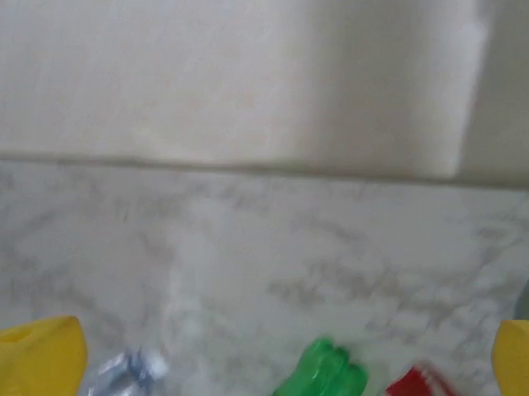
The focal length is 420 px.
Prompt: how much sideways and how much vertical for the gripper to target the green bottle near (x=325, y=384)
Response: 0.030 metres to the right; 0.231 metres down

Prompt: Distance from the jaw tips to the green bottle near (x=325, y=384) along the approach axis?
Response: ~0.176 metres

